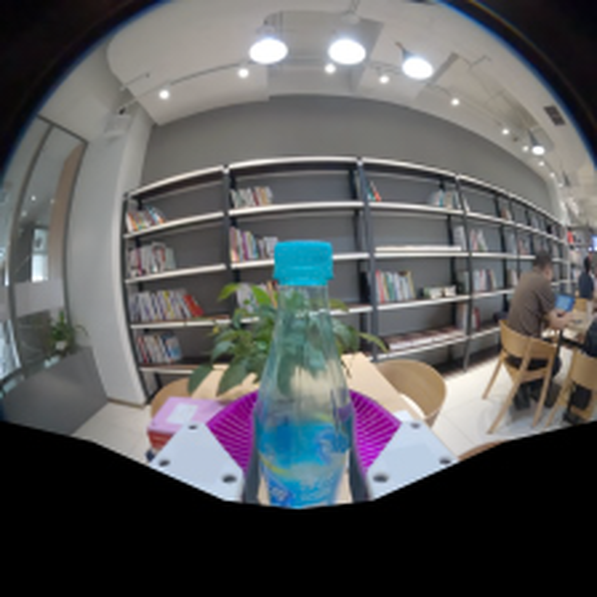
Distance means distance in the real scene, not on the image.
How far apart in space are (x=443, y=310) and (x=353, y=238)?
124.6 cm

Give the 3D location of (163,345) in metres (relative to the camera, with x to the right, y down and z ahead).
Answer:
(-1.252, 0.436, 1.858)

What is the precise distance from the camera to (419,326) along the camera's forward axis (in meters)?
2.12

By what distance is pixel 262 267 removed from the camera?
6.386 feet

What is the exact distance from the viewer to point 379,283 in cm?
184.9

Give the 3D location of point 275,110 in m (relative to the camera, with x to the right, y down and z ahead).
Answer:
(-0.247, -1.946, 1.818)

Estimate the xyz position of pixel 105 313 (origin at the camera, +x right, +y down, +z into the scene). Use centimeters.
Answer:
(-180.1, 14.2, 157.5)

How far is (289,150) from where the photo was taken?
1.89 metres

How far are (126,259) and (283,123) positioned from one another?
6.576 feet

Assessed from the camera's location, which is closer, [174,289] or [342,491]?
[342,491]

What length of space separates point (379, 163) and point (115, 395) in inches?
133.63

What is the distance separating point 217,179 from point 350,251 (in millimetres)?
1367

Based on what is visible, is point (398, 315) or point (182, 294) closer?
point (182, 294)

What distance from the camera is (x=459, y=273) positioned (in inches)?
77.55

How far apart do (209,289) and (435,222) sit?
2309 millimetres

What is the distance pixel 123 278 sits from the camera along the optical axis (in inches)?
65.30

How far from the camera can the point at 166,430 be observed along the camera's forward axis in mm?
332

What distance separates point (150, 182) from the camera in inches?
72.50

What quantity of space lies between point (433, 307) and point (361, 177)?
1461 millimetres

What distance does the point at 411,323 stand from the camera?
83.27 inches

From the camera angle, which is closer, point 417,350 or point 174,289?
point 417,350
